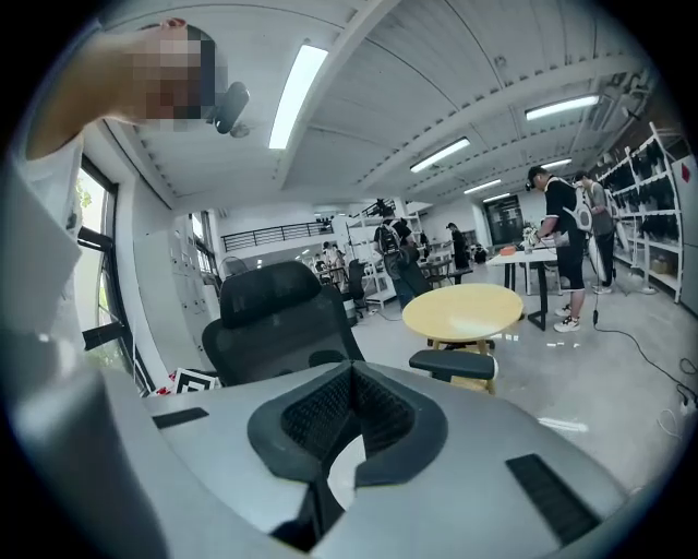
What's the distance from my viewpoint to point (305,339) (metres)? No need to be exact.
0.54 m
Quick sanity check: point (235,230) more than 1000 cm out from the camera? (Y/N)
N
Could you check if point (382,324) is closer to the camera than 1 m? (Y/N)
N
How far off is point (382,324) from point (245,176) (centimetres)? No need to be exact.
324 cm
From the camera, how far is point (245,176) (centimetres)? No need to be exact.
214 cm
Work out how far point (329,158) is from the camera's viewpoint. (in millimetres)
2385 mm
